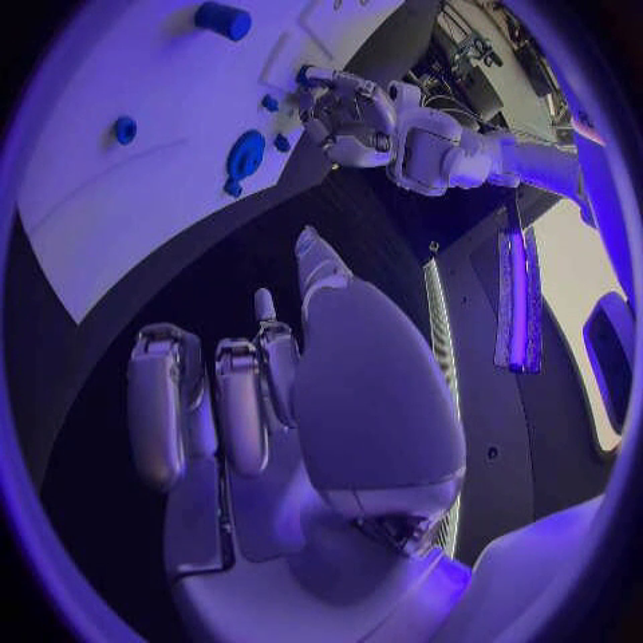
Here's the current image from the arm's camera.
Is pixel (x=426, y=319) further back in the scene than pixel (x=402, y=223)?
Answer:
no
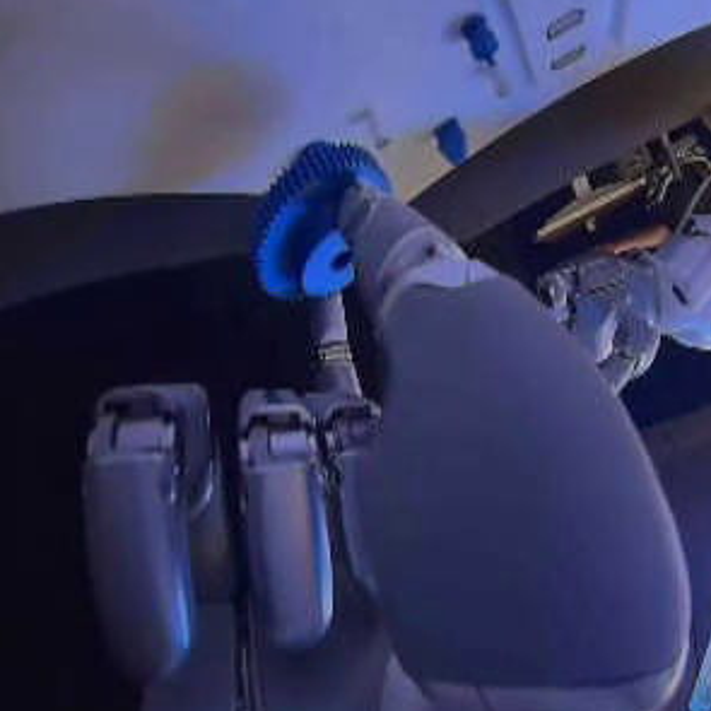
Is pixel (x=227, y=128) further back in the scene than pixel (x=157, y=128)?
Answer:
yes
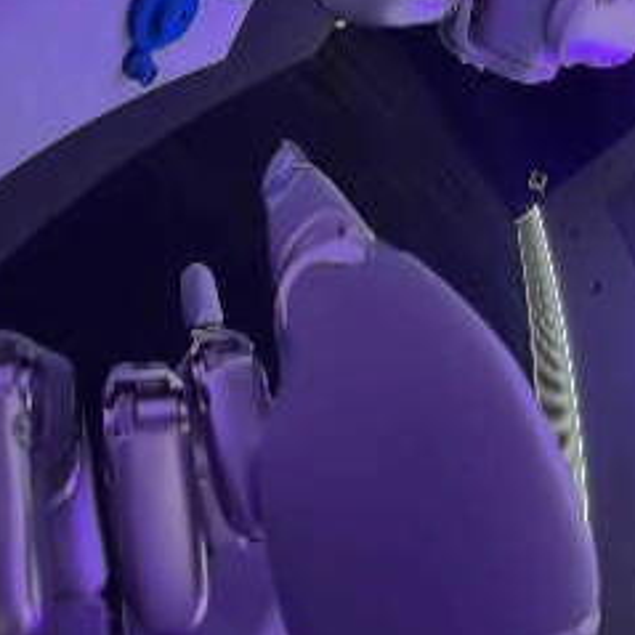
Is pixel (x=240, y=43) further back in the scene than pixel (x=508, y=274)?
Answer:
no
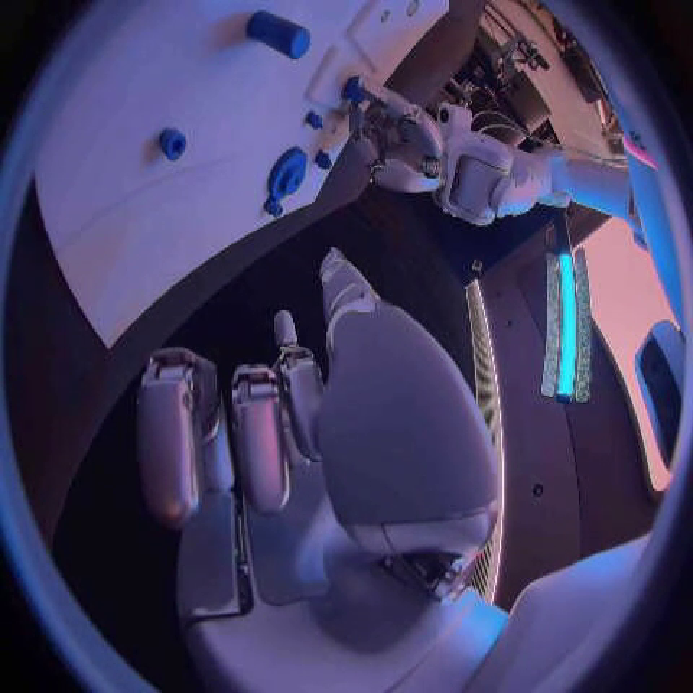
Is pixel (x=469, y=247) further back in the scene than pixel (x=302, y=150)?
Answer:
yes
